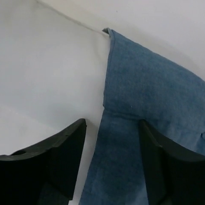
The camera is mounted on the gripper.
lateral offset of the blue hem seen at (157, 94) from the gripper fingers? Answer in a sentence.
The left/right displacement of the blue hem seen at (157, 94) relative to the tool tip is 0.041 m right.
